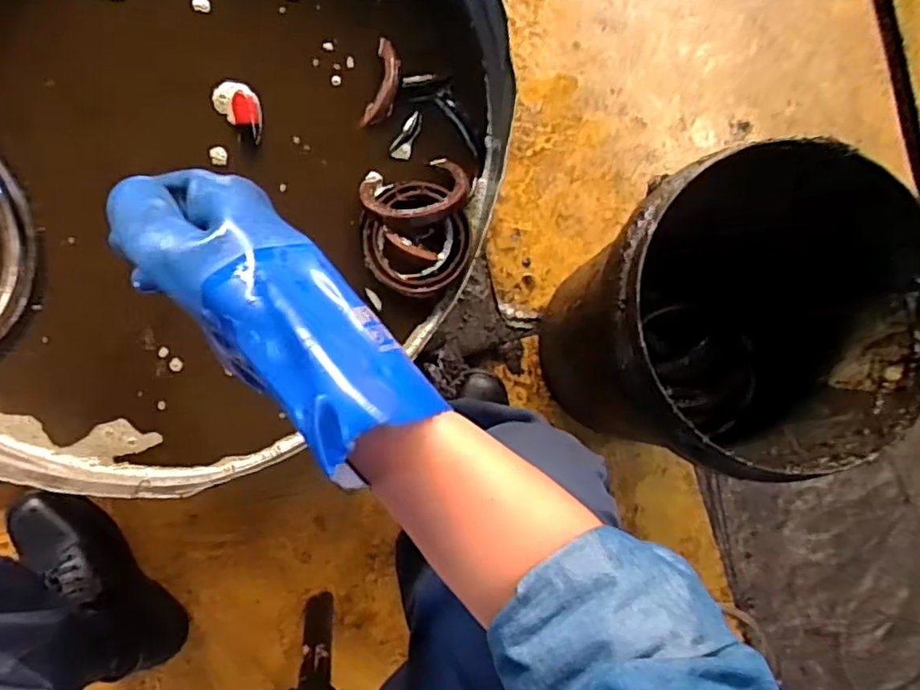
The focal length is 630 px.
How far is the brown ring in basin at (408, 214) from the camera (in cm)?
50.0
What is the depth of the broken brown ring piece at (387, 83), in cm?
51.0
